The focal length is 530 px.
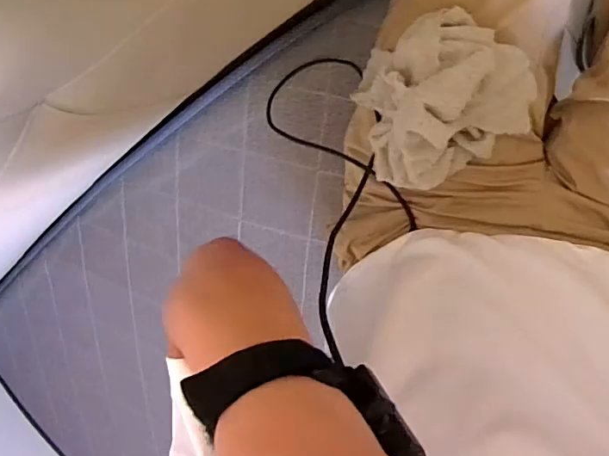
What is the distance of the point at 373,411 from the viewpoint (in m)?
0.223

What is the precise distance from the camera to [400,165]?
0.491 m

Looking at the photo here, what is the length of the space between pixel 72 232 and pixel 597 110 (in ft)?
2.806

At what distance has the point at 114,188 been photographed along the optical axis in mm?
826

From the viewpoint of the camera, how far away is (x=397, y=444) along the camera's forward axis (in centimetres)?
22.0

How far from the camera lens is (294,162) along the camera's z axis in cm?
72.4

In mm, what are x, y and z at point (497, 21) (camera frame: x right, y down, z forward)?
(178, -196, 449)

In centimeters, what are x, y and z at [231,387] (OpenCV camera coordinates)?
(-3.1, 6.1, 19.9)

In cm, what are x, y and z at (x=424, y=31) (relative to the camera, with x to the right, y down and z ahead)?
(10.0, -17.1, 42.9)

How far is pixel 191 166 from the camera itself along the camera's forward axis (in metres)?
0.772

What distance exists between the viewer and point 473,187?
21.19 inches

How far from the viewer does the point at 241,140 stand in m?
0.733

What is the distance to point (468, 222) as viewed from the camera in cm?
52.2
